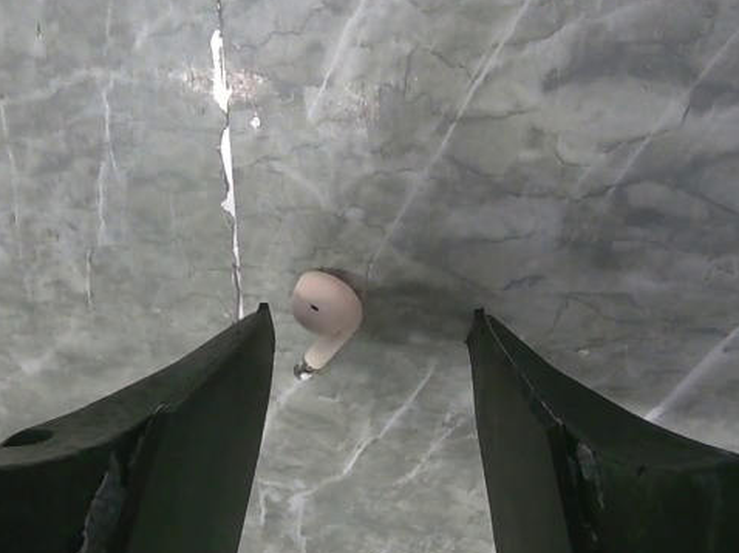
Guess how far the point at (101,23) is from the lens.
14.1 centimetres or so.
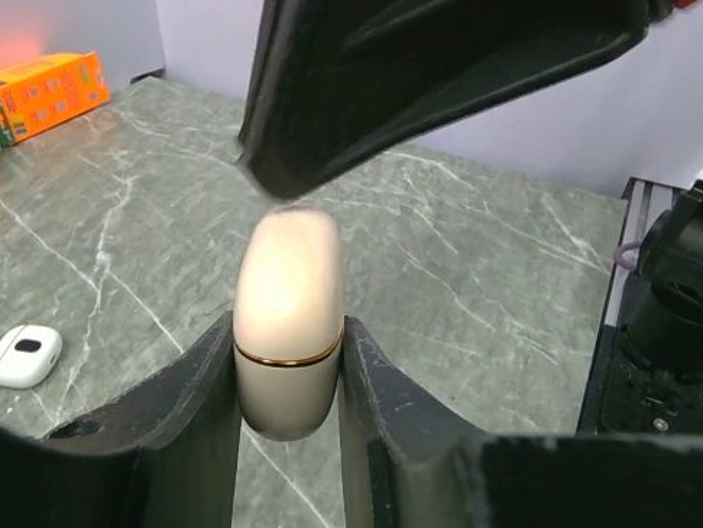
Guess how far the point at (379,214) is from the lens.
60.6 centimetres or so.
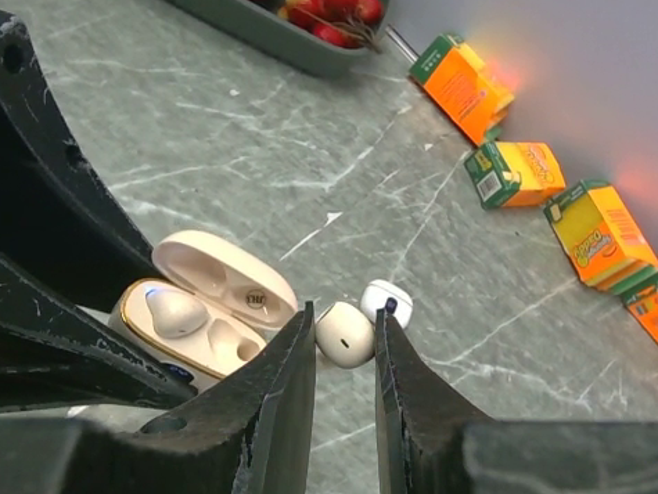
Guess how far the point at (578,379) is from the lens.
62.2 centimetres or so.
